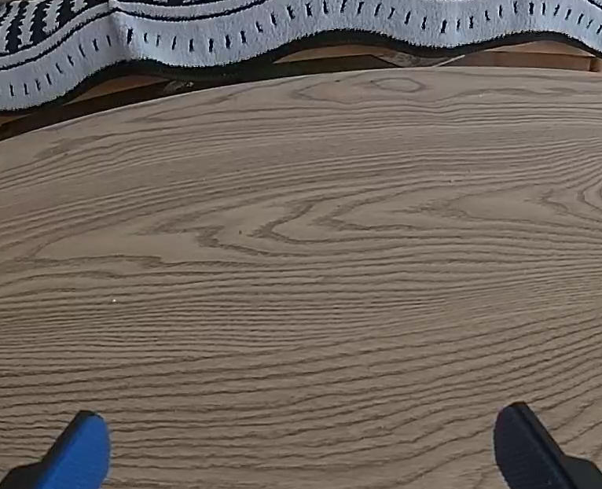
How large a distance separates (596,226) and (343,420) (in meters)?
0.20

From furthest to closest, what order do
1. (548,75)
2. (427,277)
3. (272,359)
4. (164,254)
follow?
(548,75)
(164,254)
(427,277)
(272,359)

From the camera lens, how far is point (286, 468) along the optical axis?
0.18 m

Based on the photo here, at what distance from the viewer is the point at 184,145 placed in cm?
36.9

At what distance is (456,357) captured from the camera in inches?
8.42

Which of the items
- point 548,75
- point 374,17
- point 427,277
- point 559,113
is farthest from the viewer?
point 374,17

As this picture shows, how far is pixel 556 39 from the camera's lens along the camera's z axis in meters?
0.81

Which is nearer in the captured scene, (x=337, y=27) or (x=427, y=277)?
(x=427, y=277)

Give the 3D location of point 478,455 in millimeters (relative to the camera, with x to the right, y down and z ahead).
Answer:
(75, 88, 178)

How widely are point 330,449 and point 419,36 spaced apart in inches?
32.12

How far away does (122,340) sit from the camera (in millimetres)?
241

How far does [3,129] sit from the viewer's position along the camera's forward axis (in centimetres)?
94.7

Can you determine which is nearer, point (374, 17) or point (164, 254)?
point (164, 254)

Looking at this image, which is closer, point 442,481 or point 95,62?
point 442,481

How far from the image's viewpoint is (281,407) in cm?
20.5

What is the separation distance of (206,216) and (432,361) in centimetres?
16.8

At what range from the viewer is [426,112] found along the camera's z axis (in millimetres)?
369

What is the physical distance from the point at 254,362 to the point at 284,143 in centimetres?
18.5

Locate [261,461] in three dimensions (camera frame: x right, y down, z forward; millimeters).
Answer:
(-17, 91, 188)

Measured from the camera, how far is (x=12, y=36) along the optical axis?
2.584ft

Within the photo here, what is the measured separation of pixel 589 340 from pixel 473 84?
0.884 feet

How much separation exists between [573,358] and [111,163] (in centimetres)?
35.0

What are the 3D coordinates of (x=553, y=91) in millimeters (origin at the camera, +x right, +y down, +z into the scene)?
(231, -145, 385)
